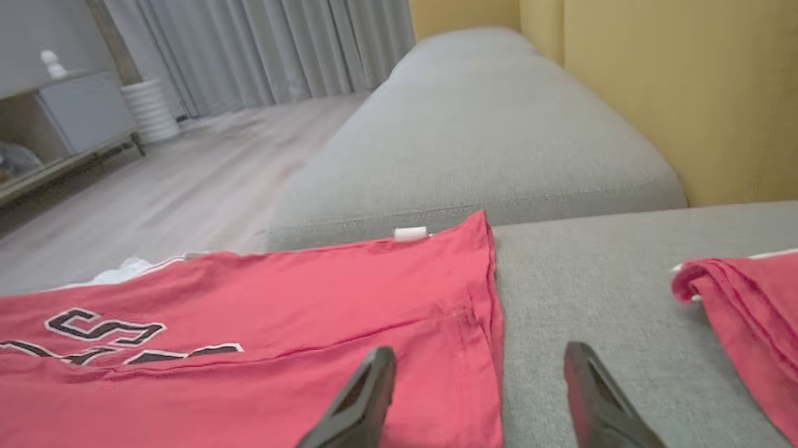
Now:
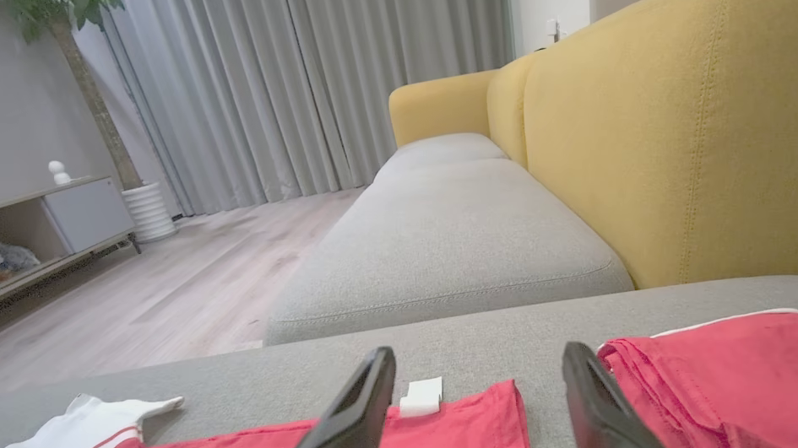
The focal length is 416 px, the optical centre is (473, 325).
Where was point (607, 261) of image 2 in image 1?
[662, 174]
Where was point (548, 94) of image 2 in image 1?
out of view
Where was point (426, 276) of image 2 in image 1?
[449, 182]
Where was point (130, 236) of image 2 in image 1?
[133, 137]
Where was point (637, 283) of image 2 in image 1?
[691, 200]
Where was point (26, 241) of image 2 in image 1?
[25, 139]
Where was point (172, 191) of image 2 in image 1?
[175, 90]
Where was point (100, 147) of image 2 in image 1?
[96, 36]
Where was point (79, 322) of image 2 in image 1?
[85, 227]
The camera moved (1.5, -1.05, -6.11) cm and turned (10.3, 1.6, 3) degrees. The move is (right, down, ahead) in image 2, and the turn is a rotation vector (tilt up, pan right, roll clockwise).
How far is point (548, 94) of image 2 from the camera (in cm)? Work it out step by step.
Same point in image 1: out of view, so can't triangulate
Depth by eye ≈ 106.2 cm
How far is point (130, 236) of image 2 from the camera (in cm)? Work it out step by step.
Same point in image 1: (133, 137)
Lens distortion: too large to triangulate
Depth by eye ≈ 258.2 cm
